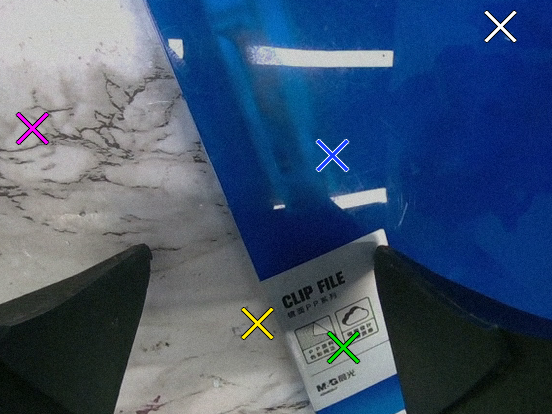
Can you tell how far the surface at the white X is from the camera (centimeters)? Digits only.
14.6
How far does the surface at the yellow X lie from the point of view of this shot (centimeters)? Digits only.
17.1
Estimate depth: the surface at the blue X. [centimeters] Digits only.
14.8
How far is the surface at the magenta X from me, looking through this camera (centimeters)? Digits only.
13.3
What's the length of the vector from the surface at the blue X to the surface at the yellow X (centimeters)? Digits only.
8.2
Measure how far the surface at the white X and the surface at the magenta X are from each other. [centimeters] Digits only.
17.9
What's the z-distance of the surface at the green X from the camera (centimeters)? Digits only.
15.8
